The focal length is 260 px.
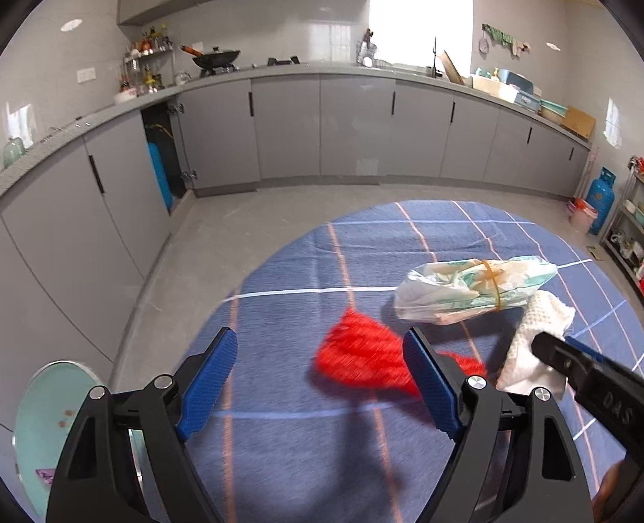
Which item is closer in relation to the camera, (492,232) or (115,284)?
(492,232)

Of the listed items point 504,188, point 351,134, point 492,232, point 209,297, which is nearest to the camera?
point 492,232

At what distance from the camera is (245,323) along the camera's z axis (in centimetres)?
17.5

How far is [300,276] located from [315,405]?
4.14 inches

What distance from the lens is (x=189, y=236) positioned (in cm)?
125.9

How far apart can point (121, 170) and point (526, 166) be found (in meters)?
2.699

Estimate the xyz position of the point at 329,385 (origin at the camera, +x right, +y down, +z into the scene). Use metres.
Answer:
(0.004, 0.077, 0.146)

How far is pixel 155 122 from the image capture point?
114.5cm

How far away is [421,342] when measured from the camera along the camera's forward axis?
0.097m

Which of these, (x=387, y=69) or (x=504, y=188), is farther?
(x=504, y=188)

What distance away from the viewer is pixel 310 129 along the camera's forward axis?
4.446 ft

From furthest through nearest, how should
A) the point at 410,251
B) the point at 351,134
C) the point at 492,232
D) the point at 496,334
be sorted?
the point at 351,134, the point at 492,232, the point at 410,251, the point at 496,334

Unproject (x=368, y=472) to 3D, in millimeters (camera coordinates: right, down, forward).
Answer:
(26, 119, 107)

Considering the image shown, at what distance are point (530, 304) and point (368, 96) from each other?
146.5 centimetres

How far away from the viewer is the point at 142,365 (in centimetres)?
70.0

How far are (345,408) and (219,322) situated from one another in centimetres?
10.8

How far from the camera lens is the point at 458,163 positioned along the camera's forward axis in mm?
1566

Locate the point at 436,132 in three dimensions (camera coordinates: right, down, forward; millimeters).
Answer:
(745, -840, 1403)

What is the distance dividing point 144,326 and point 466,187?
2.209m

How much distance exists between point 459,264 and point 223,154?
1.532 meters

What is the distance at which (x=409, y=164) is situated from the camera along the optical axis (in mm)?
1564

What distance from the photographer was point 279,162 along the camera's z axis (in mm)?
1483

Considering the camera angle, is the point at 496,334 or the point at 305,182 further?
the point at 305,182
